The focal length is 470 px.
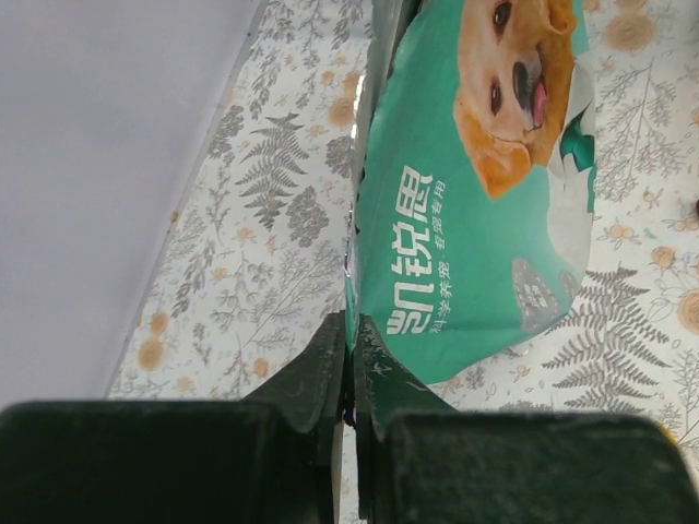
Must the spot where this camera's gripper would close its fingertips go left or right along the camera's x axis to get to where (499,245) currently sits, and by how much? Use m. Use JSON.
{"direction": "right", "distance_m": 0.070}

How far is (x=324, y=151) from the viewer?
1.881 feet

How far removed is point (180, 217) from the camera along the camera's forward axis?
0.631m

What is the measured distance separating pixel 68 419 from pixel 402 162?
144mm

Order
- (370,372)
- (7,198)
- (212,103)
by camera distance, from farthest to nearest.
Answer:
(212,103) > (7,198) > (370,372)

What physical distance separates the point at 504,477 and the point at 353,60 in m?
0.622

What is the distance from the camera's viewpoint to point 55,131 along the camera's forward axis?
48.4cm

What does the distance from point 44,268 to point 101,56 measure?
23.7 centimetres

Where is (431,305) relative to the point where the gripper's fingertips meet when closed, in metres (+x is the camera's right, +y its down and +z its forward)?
(0.031, -0.004, 0.027)

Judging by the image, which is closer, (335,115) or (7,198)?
(7,198)

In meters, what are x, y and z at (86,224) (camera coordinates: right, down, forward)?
(-0.301, -0.043, 0.540)

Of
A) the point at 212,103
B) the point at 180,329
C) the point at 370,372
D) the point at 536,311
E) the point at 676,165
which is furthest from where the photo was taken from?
the point at 212,103

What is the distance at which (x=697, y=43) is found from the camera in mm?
448

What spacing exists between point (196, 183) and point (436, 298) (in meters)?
0.531

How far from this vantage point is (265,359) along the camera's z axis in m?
0.532

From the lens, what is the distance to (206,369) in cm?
55.8

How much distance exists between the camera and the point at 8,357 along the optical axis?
1.625ft

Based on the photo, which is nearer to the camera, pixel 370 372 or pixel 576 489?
pixel 576 489

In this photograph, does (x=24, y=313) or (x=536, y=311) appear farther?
(x=24, y=313)

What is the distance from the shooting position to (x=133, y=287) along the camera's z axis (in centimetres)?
62.0

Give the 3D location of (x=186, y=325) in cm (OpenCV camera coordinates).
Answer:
(-20.2, 7.9, 58.4)

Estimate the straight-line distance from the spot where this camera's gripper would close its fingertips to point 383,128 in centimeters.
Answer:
6.4

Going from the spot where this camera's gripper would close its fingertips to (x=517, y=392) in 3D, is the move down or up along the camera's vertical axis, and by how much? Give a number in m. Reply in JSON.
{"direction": "down", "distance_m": 0.100}

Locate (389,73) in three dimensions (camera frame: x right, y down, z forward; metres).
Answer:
(0.012, -0.058, 0.145)

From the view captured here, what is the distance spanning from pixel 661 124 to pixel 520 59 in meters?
0.313

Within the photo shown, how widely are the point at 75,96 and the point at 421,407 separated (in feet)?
1.803

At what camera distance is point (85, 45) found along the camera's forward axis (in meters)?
0.492
